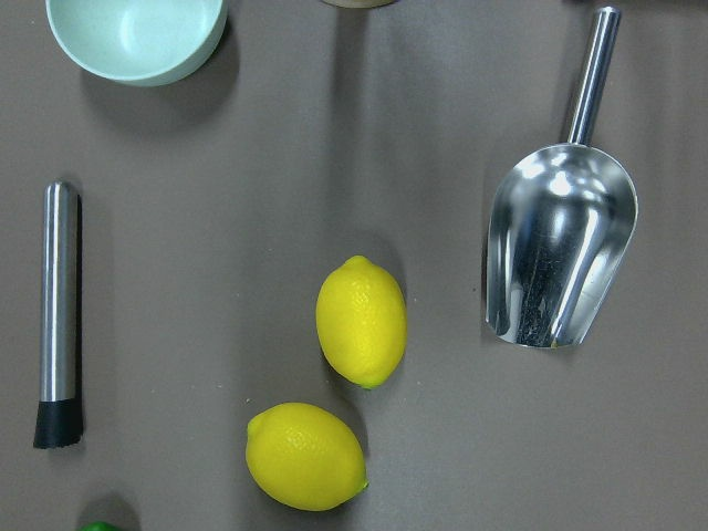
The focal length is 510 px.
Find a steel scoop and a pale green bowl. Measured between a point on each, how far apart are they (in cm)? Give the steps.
Steel scoop: at (564, 209), depth ≈ 35.8 cm
Pale green bowl: at (144, 43), depth ≈ 42.0 cm
Offset in the image plane ≈ 35.0 cm
Depth offset = 42.0 - 35.8 = 6.2 cm
Distance = √(offset in the image plane² + depth offset²) = √(35.0² + 6.2²) = 35.5 cm
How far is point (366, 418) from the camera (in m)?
0.395
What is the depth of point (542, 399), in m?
0.385
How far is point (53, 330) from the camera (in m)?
0.396
